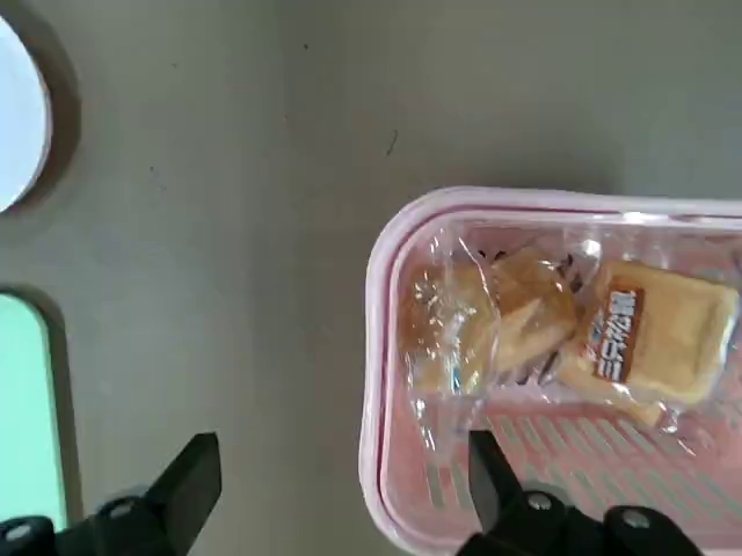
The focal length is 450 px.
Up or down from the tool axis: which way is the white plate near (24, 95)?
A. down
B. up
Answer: B. up
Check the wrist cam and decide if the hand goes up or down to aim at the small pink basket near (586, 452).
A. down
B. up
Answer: A. down
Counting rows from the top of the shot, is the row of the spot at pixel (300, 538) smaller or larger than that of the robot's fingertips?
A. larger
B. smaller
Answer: A. larger
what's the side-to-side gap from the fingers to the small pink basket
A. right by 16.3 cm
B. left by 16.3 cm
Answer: A. right by 16.3 cm
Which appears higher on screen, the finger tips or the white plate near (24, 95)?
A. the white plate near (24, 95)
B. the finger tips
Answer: A. the white plate near (24, 95)
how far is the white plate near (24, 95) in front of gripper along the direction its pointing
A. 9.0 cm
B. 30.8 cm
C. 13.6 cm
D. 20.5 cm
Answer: D. 20.5 cm
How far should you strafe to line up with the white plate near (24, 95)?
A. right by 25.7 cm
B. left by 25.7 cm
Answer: B. left by 25.7 cm
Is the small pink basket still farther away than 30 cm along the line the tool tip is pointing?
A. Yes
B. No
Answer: B. No
